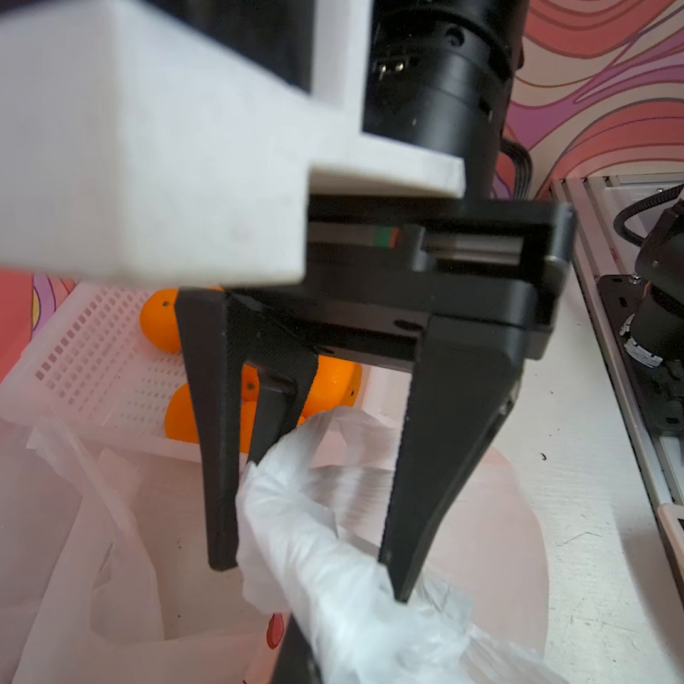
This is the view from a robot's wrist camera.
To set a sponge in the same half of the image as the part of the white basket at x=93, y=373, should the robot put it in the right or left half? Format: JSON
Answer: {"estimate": "left"}
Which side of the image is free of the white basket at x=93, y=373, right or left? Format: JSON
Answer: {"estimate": "right"}
